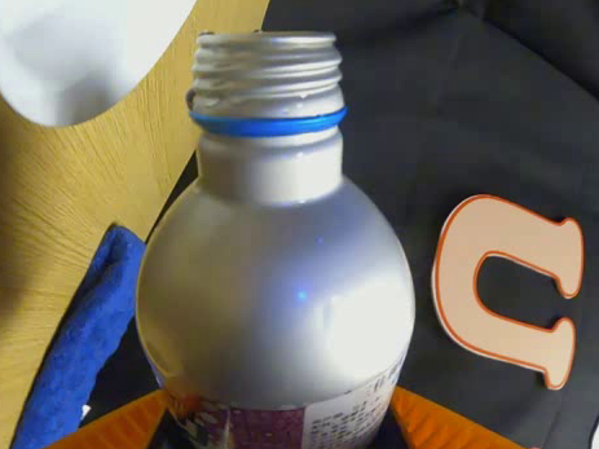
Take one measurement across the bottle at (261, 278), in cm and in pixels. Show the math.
Real span ≈ 5.9 cm
Endpoints: (139, 278), (410, 278)
Apparent span = 410 - 139 = 271 px
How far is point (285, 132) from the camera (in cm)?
7.2
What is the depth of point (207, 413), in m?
0.083
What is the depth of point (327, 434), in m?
0.086
